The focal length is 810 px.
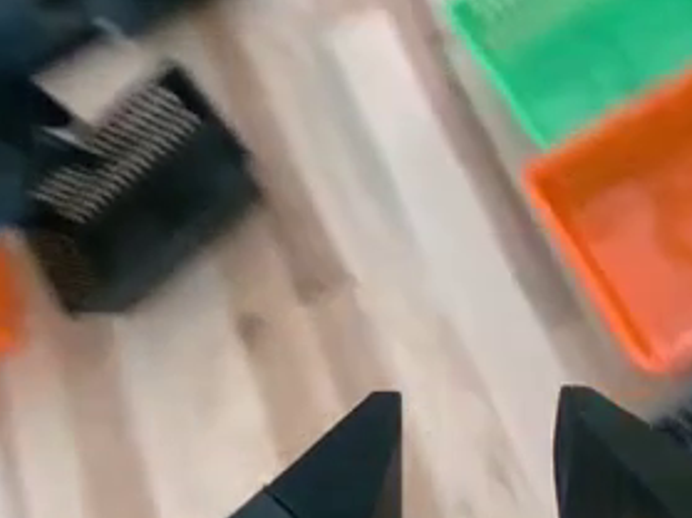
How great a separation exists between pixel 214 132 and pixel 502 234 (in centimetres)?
21.8

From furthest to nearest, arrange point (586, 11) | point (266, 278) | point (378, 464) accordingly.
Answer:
point (266, 278) → point (586, 11) → point (378, 464)

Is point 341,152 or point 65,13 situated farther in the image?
point 65,13

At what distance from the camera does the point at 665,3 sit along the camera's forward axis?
0.452m

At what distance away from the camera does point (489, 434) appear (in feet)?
1.451

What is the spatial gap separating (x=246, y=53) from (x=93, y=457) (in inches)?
12.05

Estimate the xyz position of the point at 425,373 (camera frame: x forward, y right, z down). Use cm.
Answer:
(46.9, 4.8, 6.8)

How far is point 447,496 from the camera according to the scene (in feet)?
1.443

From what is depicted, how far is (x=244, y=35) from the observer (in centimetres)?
61.0

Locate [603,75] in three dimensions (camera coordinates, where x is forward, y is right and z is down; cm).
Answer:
(45.7, 15.1, -10.7)

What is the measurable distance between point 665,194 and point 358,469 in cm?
37.5

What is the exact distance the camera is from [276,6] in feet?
1.997

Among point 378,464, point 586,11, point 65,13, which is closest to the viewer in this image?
point 378,464

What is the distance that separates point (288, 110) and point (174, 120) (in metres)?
0.081

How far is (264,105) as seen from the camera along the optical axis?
1.905 feet

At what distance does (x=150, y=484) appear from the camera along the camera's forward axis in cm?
50.9

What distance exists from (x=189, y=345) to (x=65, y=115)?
0.172 meters

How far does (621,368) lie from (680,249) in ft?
0.244

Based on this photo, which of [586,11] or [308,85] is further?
[308,85]

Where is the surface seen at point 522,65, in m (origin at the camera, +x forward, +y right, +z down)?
(0.464, 0.104, -0.113)

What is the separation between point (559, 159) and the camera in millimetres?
365

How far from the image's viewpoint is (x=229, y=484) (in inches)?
19.28

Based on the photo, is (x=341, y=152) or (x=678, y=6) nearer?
(x=678, y=6)
